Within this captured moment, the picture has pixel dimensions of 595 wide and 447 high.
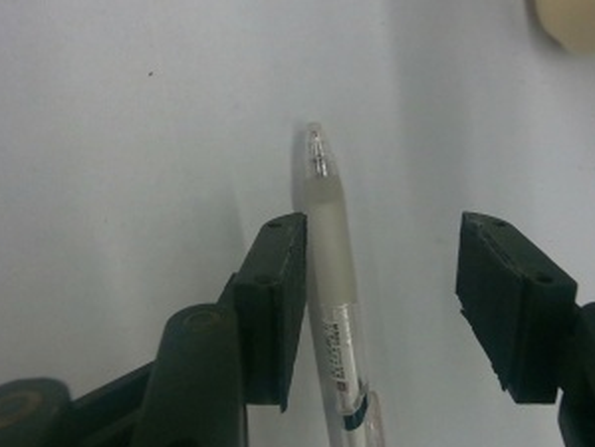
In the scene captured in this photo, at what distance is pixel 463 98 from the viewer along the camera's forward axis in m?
0.141

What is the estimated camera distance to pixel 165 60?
0.125 meters

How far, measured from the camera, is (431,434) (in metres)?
0.156

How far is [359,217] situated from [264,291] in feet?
0.243

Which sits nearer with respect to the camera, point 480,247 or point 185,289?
point 480,247

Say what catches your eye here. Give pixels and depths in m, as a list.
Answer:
- pen (336, 283): 0.125 m

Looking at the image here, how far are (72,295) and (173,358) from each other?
8.2 cm

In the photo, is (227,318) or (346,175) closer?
(227,318)

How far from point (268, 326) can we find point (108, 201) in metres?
0.076

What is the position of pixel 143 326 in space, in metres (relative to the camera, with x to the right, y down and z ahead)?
(-0.045, 0.031, 0.134)

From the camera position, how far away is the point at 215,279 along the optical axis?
0.445 feet

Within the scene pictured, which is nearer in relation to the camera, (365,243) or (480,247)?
(480,247)

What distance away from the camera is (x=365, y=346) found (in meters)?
0.147

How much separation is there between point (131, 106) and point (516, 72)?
0.411 feet

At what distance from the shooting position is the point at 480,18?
0.138m

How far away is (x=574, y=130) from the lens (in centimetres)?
15.0

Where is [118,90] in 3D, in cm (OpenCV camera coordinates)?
(-4.9, -3.7, 12.4)

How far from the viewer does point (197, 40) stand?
0.411 ft
